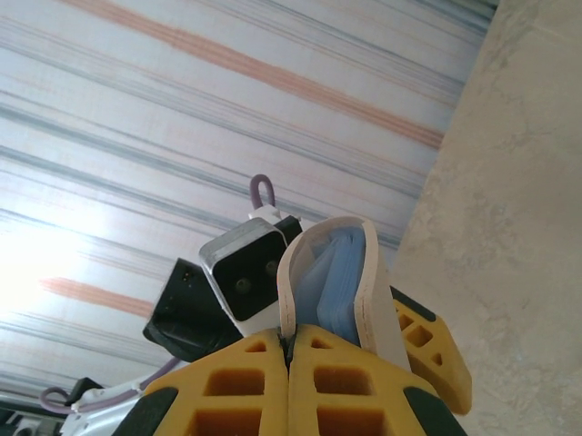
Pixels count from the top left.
1. What depth would a depth sensor at the camera report for the spot at [336, 21]? Roughly is fine.
0.65 m
2. Checking: how far is the spot at [457, 137] from my camera right now? Roughly is fine.
0.61 m
3. Need depth of the spot at [42, 325] from the camera. Roughly is fine.
0.74 m
4. What's the distance from my viewpoint to the spot at [276, 152]? Roughly is fine.
0.70 m
5. How much distance separates the camera from the spot at [118, 174]? Roughly is fine.
0.68 m
